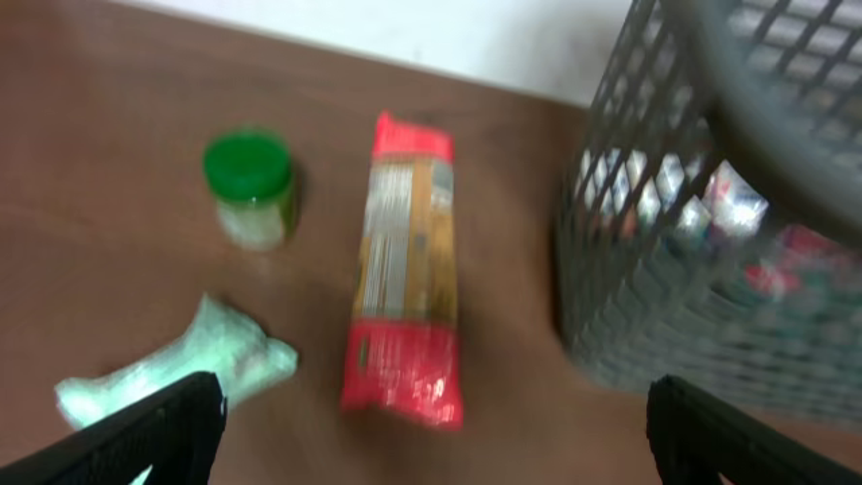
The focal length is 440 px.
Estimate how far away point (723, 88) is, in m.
0.17
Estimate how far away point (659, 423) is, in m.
0.09
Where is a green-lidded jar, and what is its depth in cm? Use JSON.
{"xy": [247, 156], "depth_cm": 34.8}
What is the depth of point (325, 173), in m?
0.46
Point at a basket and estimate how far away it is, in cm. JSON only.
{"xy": [707, 240], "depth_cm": 20.2}
